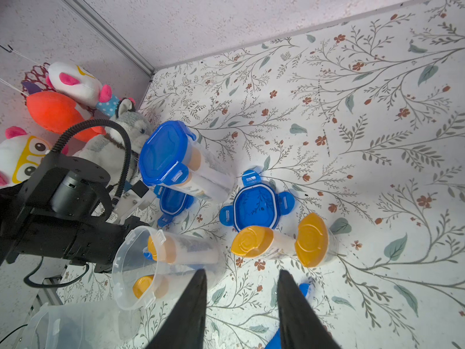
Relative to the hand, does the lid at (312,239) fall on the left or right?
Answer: right
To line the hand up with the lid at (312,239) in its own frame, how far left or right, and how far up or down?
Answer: right 57 millimetres and down 31 millimetres
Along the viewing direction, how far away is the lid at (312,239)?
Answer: ~161 millimetres
